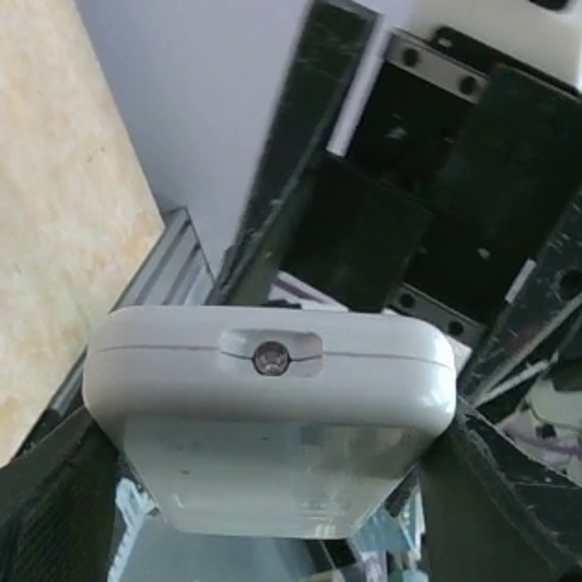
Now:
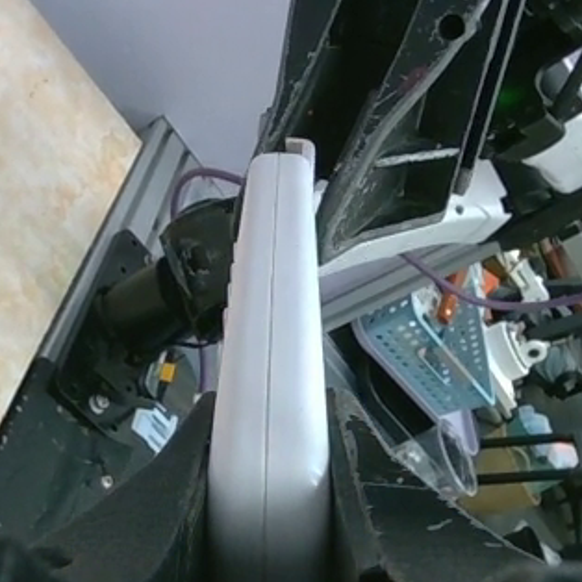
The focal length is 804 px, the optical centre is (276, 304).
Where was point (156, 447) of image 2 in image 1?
[127, 522]
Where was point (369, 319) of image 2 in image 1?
hidden
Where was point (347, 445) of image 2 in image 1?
on the gripper
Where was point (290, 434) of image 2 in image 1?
moved
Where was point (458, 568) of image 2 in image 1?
on the gripper
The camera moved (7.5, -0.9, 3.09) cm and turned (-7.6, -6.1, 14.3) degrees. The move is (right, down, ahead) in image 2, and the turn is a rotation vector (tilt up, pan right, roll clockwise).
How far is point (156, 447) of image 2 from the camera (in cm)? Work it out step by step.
In image 1: (127, 522)
Lens distortion: small
Without the rotation = (127, 522) rotated by (7.6, 6.1, -14.3) degrees = (259, 428)
Parallax in x = 259 - 156 = 103 px
Pixels from centre = 259 - 276 = -17 px
Depth = (focal length * move right - pixels from centre * move ahead) / parallax = (804 * 7.5 - (-17) * 3.09) / 103 = (6030 - (-52.53)) / 103 = 6082.53 / 103 = 59.1 cm
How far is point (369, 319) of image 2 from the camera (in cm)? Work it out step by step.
In image 1: hidden, so can't triangulate
Estimated depth ~ 96.0 cm
